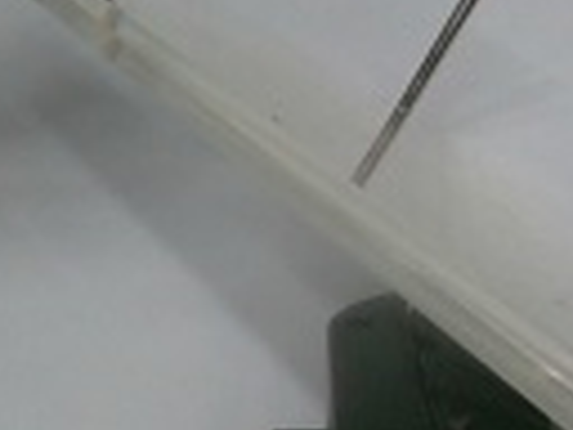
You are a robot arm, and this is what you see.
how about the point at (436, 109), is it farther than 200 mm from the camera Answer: Yes.
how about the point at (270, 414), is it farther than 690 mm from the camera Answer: No.
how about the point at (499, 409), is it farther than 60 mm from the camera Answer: Yes.
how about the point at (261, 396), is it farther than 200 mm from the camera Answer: Yes.
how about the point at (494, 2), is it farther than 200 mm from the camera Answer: Yes.
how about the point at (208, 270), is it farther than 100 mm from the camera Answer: Yes.
